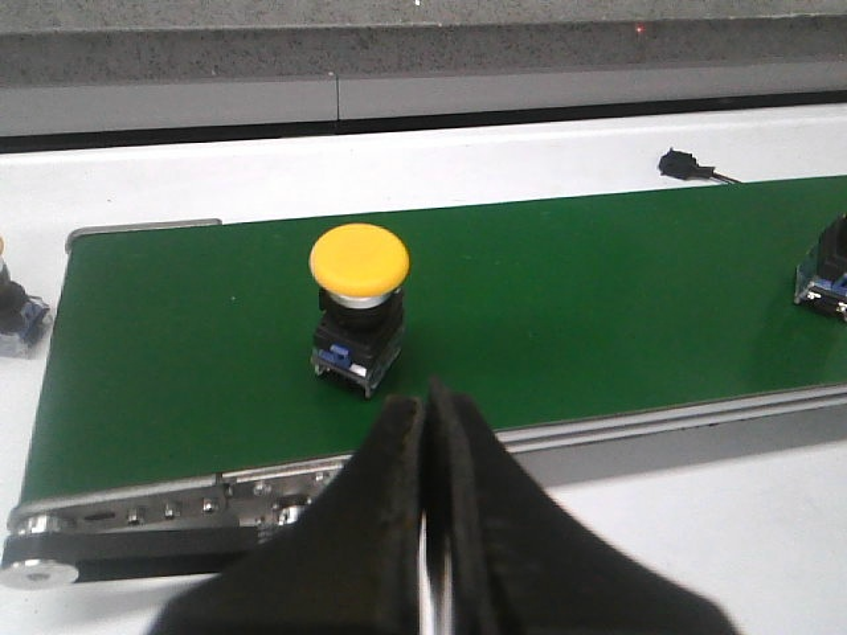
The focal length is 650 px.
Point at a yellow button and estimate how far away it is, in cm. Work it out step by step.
Position in the image: (357, 261)
Edge pixels: (310, 260), (408, 260)
Size in the image = 408 − 310 = 98 px
True size ≈ 3.7 cm
Depth = focal length × true size ÷ size in the image = 650 × 3.7 ÷ 98 = 24.5 cm
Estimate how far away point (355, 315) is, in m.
0.26
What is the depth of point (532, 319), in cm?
33.3
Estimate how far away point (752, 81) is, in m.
0.59
